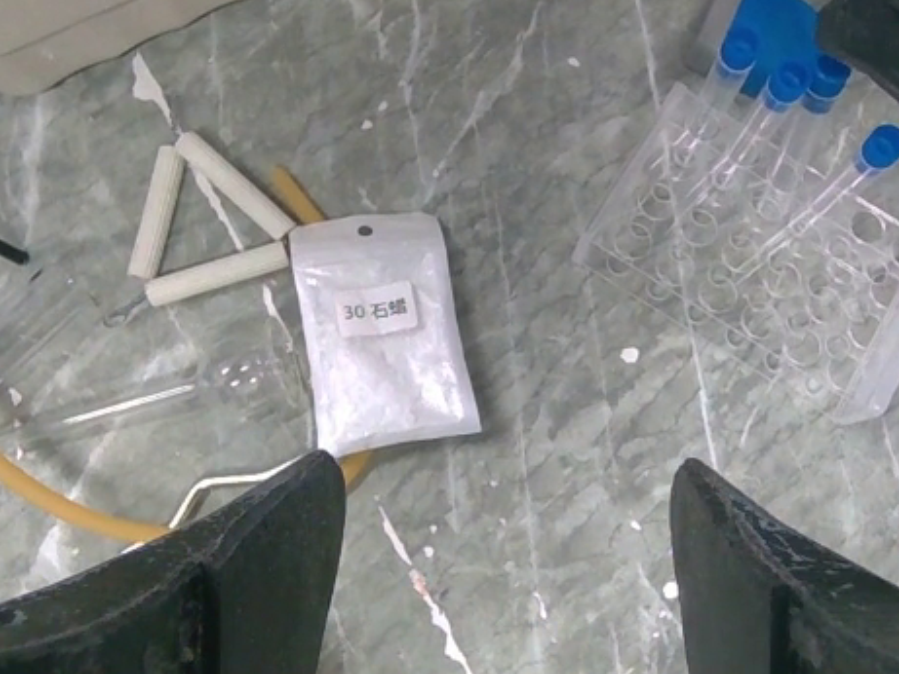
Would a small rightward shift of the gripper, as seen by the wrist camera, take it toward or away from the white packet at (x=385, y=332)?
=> away from
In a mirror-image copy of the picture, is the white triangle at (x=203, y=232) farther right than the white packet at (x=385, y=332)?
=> yes
